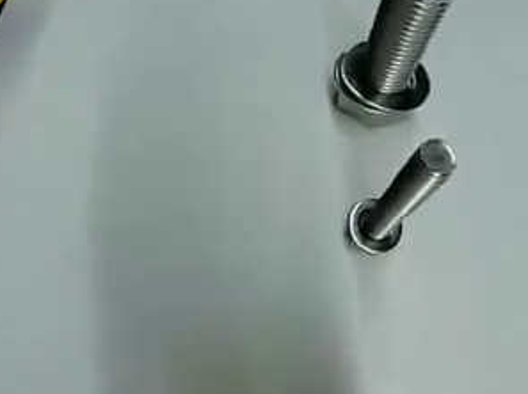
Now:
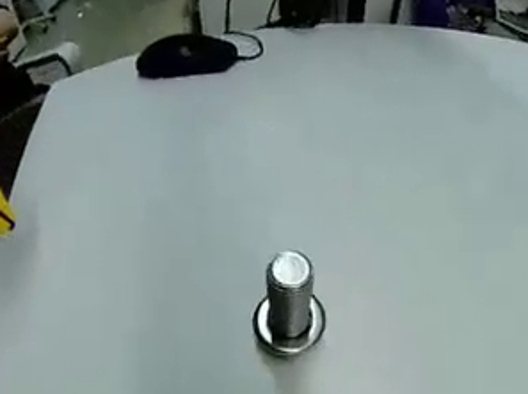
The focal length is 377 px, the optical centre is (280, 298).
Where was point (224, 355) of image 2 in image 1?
[287, 121]
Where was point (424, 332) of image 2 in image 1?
out of view
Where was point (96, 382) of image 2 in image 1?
[99, 157]
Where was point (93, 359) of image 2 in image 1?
[97, 129]
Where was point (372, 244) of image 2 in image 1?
[470, 42]
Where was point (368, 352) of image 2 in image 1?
[473, 150]
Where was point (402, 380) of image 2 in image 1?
[510, 194]
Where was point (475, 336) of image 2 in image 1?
out of view
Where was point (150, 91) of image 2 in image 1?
out of view
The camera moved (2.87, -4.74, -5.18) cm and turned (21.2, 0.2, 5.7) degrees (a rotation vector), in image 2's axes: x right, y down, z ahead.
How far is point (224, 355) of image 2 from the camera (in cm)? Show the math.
In image 1: (287, 121)
Lens distortion: too large to triangulate
Depth by eye ≈ 20.5 cm
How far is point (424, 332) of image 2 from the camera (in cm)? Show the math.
In image 1: out of view, so can't triangulate
Depth by eye ≈ 21.0 cm
